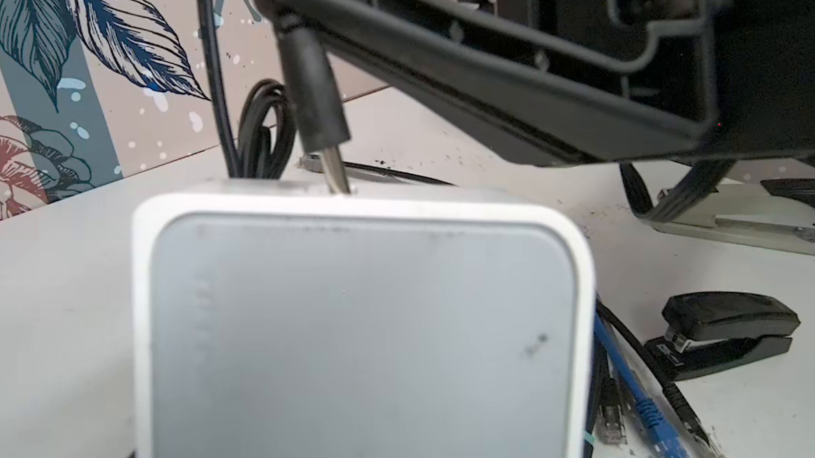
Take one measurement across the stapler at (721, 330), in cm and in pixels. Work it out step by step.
Actual size ~ 5.1 cm
Opposite edges: (713, 292), (730, 367)
Size in the image = sqrt((730 - 713)**2 + (367 - 292)**2) = 77 px
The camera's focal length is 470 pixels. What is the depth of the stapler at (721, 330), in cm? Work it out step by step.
Distance from the camera = focal length * actual size / size in the image = 470 * 5.1 / 77 = 31.1 cm
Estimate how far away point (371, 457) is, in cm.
7.1
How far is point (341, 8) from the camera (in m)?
0.072
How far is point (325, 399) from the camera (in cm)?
7.0
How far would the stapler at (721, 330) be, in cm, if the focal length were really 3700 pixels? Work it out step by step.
Distance from the camera = focal length * actual size / size in the image = 3700 * 5.1 / 77 = 245.1 cm
